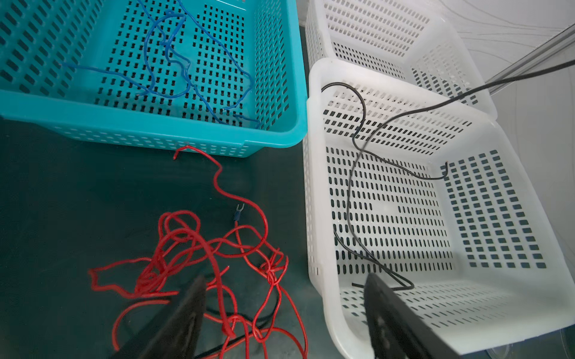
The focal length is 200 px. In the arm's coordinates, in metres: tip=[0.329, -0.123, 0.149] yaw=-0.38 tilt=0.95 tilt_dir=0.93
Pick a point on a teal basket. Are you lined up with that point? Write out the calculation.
Teal basket: pixel (84, 103)
Where the gripper would land, going straight down: (235, 282)
Offset right in the image: about -0.121 m
Offset up in the image: about 0.100 m
Image right, in the arm's axes = (cos(yaw), sin(yaw)) = (cos(-0.38), sin(-0.38)) = (0.929, -0.371)
Image up, in the arm's axes = (-sin(yaw), cos(yaw)) = (0.371, 0.929)
Move = offset right * image right + offset up * image up = -0.121 * (0.929, -0.371) + 0.100 * (0.371, 0.929) = (-0.075, 0.138) m
Goal = tip + move = (0.329, -0.123) + (-0.075, 0.138) = (0.254, 0.015) m
Distance to move = sqrt((-0.075)^2 + 0.138^2) = 0.157 m
Lined up (within 0.02 m)? 0.157 >= 0.02, so no
